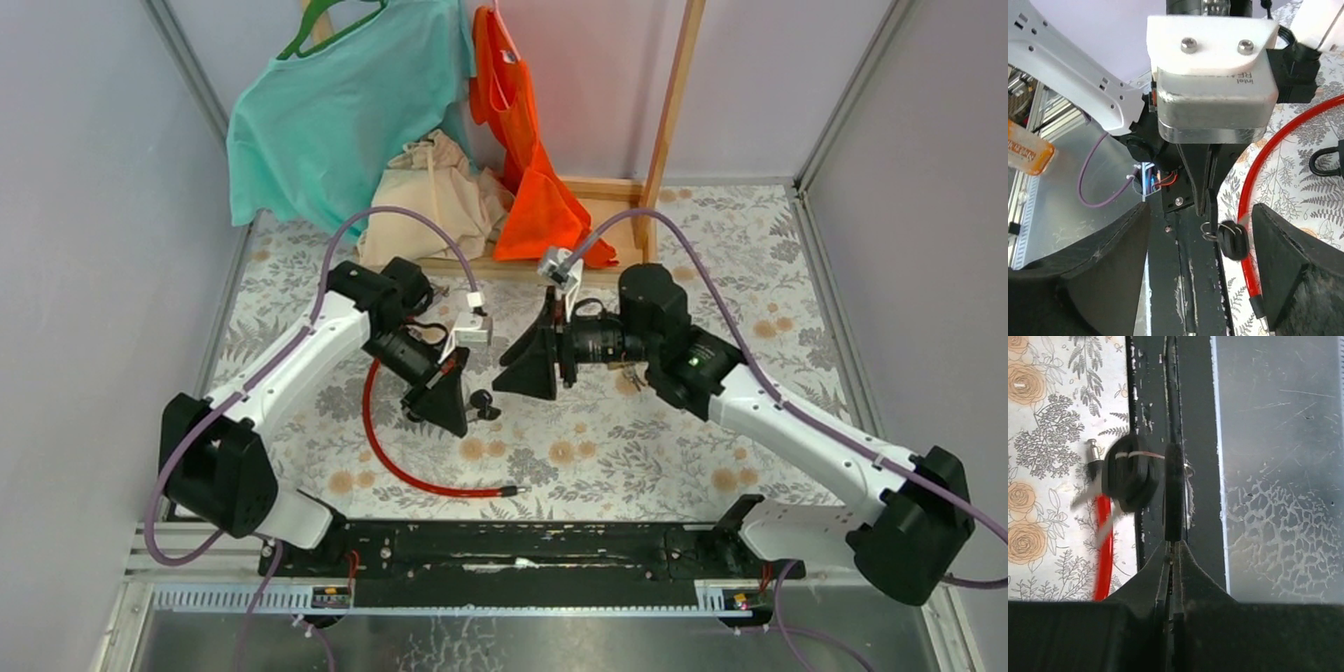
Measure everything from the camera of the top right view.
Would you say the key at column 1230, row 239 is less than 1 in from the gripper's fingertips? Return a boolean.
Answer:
False
